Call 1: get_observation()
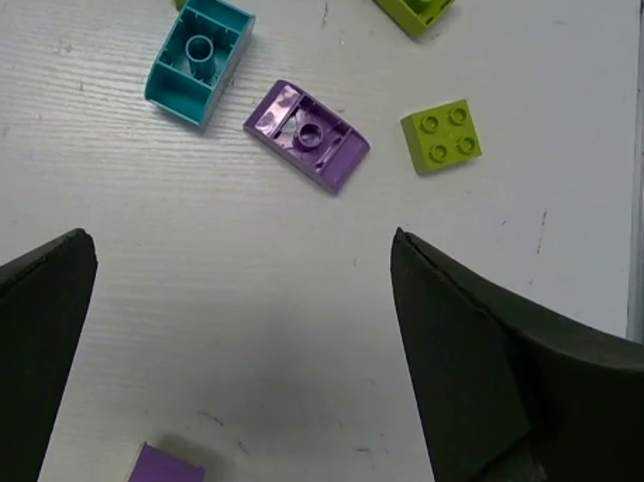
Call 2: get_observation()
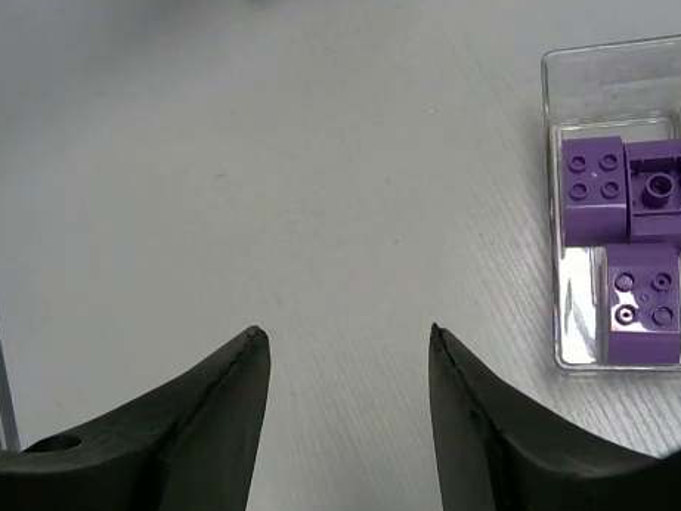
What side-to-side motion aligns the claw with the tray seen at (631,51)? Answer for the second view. 0.132 meters right
